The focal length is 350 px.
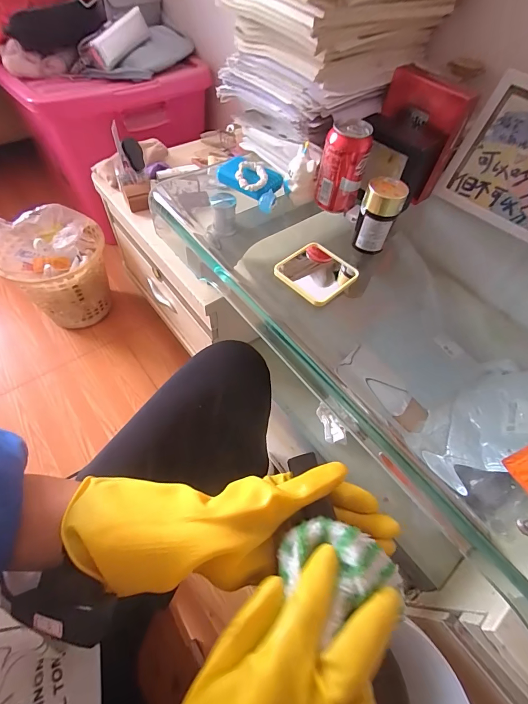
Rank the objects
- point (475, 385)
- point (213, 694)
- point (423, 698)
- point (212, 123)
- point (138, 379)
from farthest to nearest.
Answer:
point (212, 123), point (138, 379), point (475, 385), point (423, 698), point (213, 694)

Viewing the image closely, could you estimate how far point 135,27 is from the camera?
2.976ft

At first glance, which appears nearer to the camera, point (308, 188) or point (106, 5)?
point (308, 188)

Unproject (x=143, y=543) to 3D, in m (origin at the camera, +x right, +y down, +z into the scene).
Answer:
(-0.090, 0.144, 0.259)

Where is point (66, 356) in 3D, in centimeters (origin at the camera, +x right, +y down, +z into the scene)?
(-55.4, 1.3, 96.7)

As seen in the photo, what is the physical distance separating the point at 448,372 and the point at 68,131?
1.120 m

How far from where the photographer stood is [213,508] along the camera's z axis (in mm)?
272

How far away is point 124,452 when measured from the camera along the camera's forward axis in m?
0.430

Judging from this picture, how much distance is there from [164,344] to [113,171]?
422mm

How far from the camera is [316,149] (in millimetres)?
532

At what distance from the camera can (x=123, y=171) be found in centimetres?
74.4

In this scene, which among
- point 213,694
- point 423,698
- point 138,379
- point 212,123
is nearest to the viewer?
point 213,694

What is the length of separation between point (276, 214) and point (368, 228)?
21.8 cm

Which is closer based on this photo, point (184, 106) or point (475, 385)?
point (475, 385)

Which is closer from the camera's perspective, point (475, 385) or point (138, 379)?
point (475, 385)

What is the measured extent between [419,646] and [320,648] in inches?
17.88

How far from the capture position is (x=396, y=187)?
1.425 feet

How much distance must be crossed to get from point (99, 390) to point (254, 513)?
0.765 m

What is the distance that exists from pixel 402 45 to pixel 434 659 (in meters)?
0.905

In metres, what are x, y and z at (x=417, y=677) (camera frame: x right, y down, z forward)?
(0.222, 0.472, 0.500)

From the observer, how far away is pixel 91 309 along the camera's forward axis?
37.94 inches

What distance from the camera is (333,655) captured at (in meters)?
0.209

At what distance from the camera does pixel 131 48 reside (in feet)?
3.006
